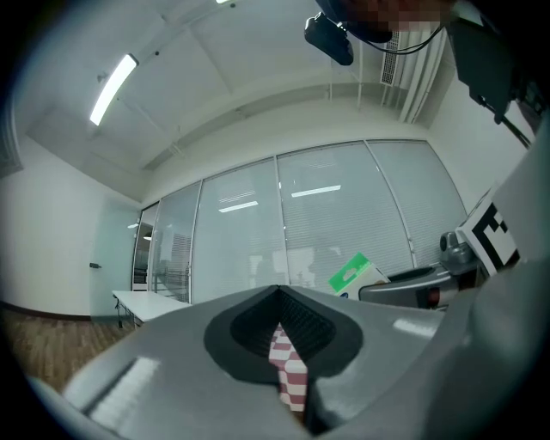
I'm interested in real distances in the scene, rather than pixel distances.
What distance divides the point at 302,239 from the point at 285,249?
0.525 feet

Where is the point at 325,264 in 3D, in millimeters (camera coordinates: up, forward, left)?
(-333, 905, -365)

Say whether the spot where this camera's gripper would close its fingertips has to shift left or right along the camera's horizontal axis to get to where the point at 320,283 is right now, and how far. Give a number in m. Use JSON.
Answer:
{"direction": "right", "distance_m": 0.314}

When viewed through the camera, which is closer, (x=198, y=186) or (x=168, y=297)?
(x=168, y=297)

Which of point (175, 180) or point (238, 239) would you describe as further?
point (175, 180)

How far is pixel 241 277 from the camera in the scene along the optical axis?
103.6 centimetres

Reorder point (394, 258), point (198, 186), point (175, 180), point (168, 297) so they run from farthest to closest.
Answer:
point (175, 180) → point (198, 186) → point (168, 297) → point (394, 258)

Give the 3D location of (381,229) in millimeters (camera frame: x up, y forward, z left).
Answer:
(-80, 859, -827)

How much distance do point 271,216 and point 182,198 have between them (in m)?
1.367

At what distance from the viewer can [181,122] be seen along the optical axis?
4.853 ft

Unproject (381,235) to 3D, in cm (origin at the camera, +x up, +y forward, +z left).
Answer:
(-12.6, 84.6, -81.7)

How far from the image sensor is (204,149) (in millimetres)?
1819

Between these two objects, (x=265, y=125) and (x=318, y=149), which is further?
(x=265, y=125)

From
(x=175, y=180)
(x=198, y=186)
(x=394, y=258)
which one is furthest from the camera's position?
(x=175, y=180)

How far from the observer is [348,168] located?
1097 millimetres

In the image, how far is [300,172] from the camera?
3.990 feet

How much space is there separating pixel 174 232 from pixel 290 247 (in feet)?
4.875

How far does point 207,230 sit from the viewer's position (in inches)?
50.55

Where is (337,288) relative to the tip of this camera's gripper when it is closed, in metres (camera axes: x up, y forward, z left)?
(-0.046, 0.054, -0.080)

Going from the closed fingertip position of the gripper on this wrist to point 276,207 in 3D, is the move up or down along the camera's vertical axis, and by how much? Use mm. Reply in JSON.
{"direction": "up", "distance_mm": 164}

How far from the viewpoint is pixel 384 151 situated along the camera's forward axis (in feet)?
3.425

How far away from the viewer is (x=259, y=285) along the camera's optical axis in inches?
38.45

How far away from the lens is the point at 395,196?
0.889 meters

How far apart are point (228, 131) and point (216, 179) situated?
99.5 centimetres

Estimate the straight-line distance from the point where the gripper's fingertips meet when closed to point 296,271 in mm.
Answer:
913

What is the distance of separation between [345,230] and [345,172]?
1.850 feet

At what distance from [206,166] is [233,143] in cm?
50.3
